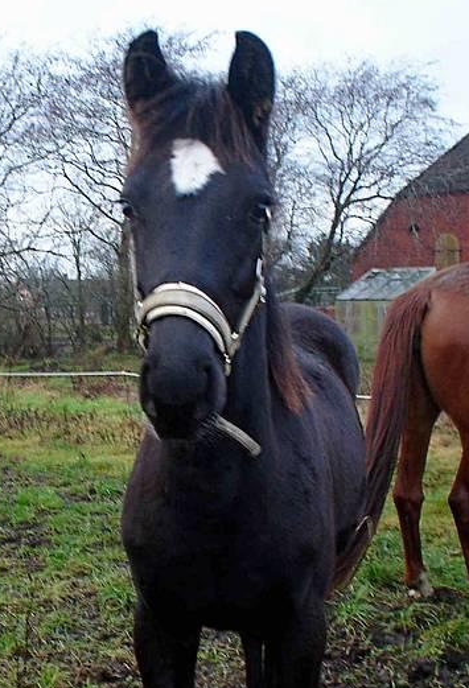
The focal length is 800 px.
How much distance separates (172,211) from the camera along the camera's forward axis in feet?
5.58

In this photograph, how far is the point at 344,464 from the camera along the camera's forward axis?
2825 millimetres

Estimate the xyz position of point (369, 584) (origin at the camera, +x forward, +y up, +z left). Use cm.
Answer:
(448, -136, -76)

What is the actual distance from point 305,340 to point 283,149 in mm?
16085

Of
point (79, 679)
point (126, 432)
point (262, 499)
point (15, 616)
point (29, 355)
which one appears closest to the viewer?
point (262, 499)

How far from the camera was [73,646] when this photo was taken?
3.63m

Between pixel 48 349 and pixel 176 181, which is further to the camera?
pixel 48 349

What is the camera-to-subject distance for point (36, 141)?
61.1 ft

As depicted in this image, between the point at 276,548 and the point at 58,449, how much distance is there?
734cm

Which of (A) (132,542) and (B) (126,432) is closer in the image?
(A) (132,542)

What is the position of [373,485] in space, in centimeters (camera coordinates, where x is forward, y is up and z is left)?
(408, -72, -71)

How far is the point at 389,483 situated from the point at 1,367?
51.2ft

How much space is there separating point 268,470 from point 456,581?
9.97ft

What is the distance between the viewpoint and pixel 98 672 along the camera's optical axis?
3.38 metres

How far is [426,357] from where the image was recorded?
439cm

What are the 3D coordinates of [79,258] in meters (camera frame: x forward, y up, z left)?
(20.58, 2.22, 3.99)

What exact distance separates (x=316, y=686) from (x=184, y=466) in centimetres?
71

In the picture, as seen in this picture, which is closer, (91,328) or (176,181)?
(176,181)

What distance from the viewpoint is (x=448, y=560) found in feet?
16.2

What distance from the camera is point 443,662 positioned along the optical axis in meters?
3.56

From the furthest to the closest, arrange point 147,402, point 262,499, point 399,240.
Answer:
point 399,240 → point 262,499 → point 147,402

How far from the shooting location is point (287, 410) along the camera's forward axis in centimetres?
217

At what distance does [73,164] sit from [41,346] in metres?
4.80
